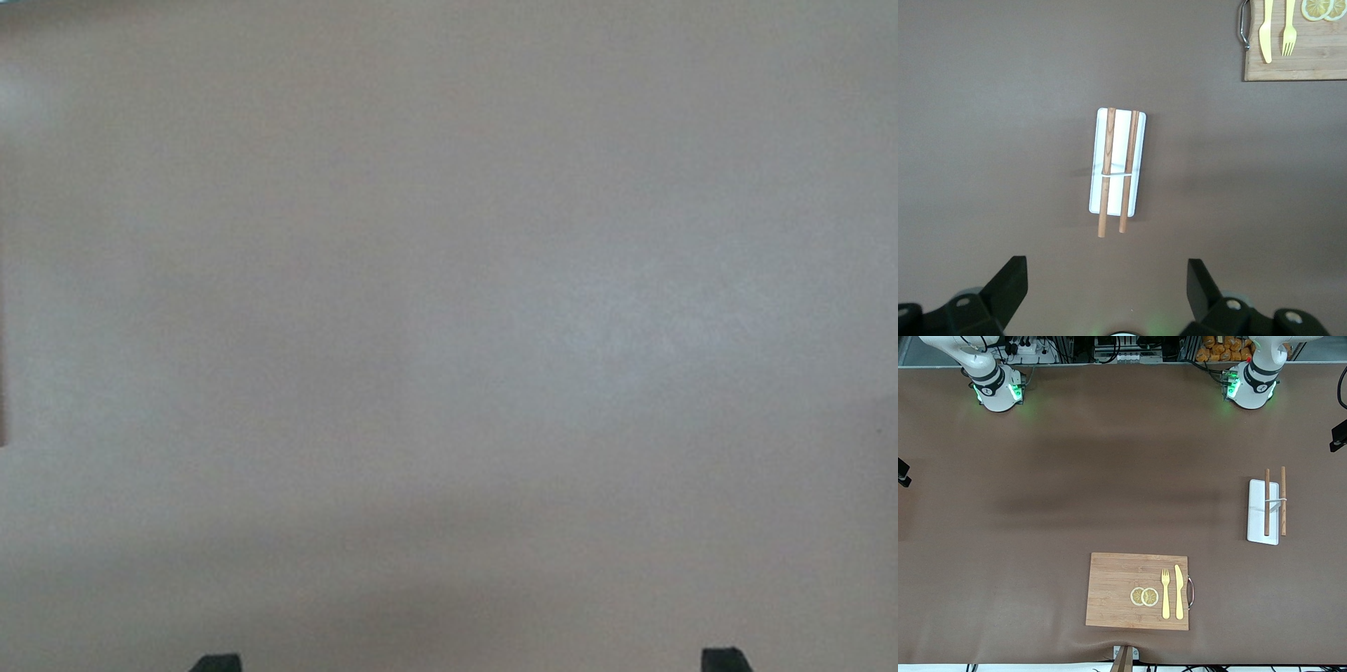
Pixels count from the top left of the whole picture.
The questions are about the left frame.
- pixel column 388, row 302 range from camera (millimetres): 609
- pixel column 245, row 363 range from camera (millimetres): 615
- pixel column 585, row 159 range from camera (millimetres): 604
- pixel column 158, row 44 range from camera (millimetres): 648
- pixel column 386, row 159 range from camera (millimetres): 620
- pixel column 862, row 500 range from camera (millimetres): 556
